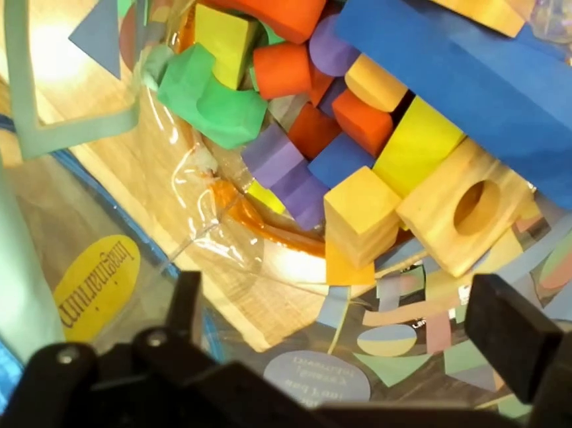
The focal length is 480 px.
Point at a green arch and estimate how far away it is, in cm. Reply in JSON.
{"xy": [221, 112], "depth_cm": 37.4}
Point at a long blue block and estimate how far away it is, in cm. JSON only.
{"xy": [485, 92], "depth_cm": 25.1}
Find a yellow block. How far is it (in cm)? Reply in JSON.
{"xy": [418, 146], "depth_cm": 30.3}
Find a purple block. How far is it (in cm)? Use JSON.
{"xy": [280, 165], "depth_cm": 35.2}
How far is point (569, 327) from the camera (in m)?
0.232
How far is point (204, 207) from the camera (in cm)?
45.2
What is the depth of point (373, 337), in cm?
31.4
